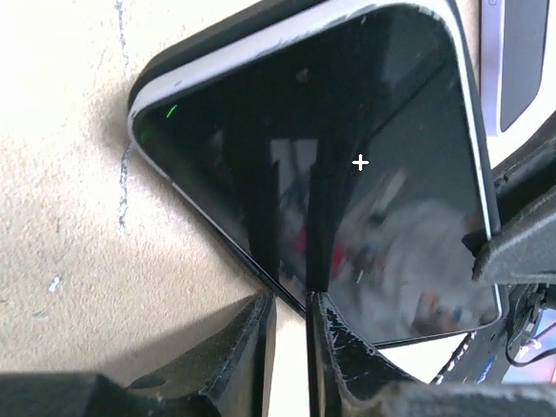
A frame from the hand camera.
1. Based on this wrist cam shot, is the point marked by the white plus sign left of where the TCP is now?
No
